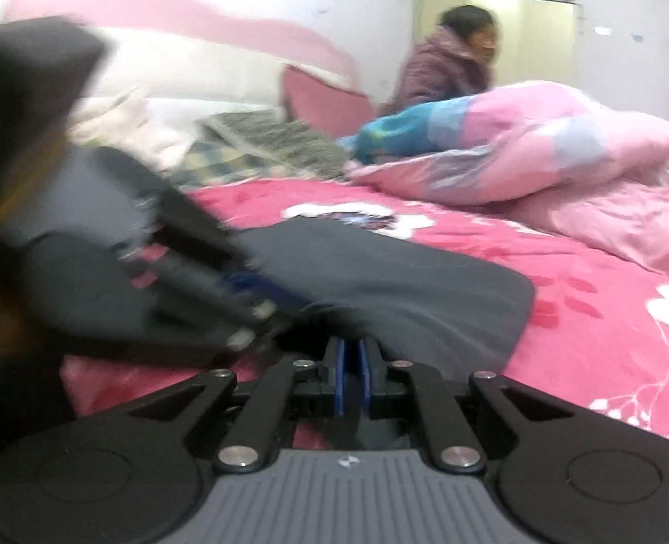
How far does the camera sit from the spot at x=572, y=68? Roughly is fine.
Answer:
168 cm
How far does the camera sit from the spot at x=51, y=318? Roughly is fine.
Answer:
9 cm
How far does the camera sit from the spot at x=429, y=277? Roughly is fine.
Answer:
30 cm
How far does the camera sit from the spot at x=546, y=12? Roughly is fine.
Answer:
163 cm
